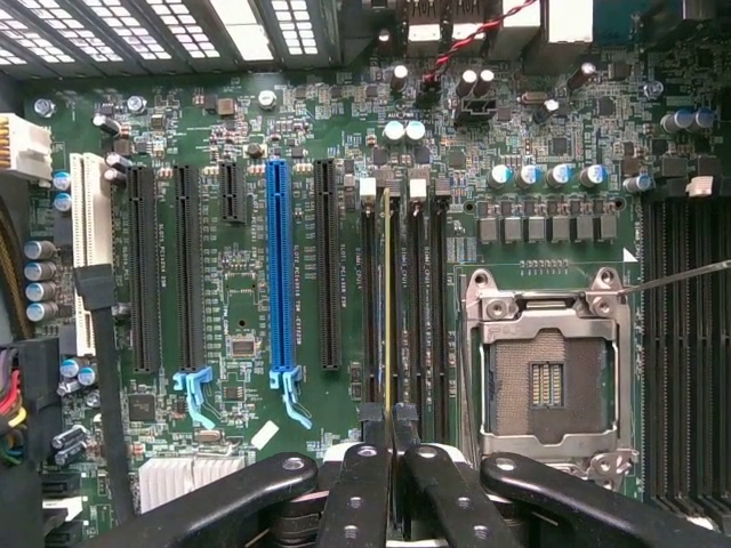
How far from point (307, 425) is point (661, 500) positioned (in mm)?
159

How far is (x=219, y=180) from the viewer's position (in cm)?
19.9

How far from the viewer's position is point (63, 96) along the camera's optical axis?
0.20 m

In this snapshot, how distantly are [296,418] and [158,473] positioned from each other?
68mm

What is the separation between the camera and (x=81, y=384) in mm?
198

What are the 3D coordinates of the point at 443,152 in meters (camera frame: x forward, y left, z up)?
(0.199, -0.035, 0.056)

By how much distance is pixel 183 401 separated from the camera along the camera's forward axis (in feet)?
0.67

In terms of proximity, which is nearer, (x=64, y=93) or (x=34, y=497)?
(x=34, y=497)

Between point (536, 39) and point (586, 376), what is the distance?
14.3 centimetres

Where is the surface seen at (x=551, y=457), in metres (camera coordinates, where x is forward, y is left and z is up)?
(0.197, -0.082, -0.078)

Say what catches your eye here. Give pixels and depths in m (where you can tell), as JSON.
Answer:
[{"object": "ram", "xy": [388, 309]}, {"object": "open processor socket", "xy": [547, 378], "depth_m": 0.198}]

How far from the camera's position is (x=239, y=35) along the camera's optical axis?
0.564ft

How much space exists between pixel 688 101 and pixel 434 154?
0.12m

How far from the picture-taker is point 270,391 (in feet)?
0.66

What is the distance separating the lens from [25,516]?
174mm

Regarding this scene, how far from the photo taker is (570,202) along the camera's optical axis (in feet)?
0.65
